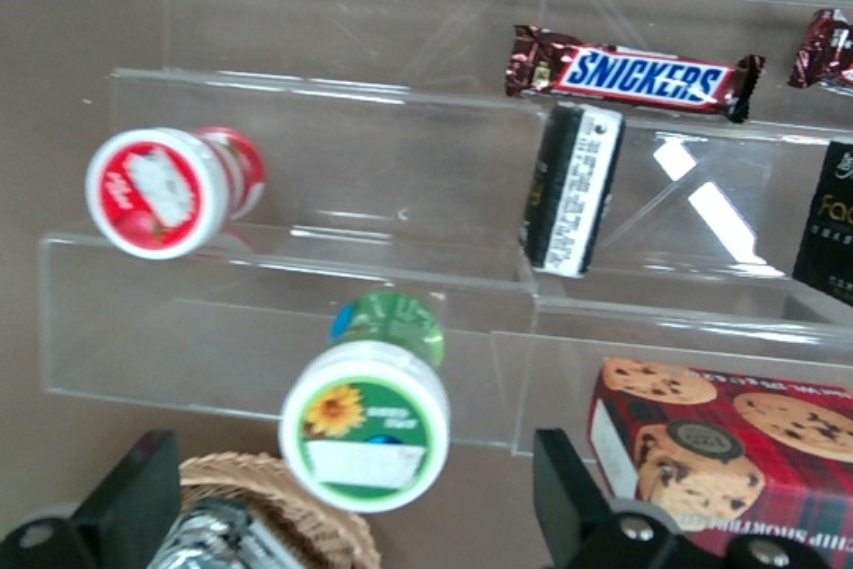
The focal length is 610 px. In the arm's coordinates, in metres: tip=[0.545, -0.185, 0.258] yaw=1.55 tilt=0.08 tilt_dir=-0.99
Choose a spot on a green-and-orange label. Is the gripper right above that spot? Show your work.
Green-and-orange label: pixel (366, 422)
Going straight down, the gripper lands at: (375, 369)
Offset right in the image ≈ -0.003 m
Offset up in the image ≈ -0.016 m
Image right, in the arm's axes = (cos(yaw), sin(yaw)) = (cos(1.55), sin(1.55)) = (0.021, 1.000)
Image up, in the arm's axes = (-sin(yaw), cos(yaw)) = (-1.000, 0.021)
Move = offset right · image right + offset up · image up = -0.003 · (0.021, 1.000) + (-0.016) · (-1.000, 0.021) = (0.016, -0.003) m
Goal = tip + move = (0.545, -0.185) + (0.016, -0.003) = (0.561, -0.188) m
Length of the move = √(0.016² + (-0.003)²) = 0.016 m
Lined up (within 0.02 m)? 0.016 < 0.02, so yes
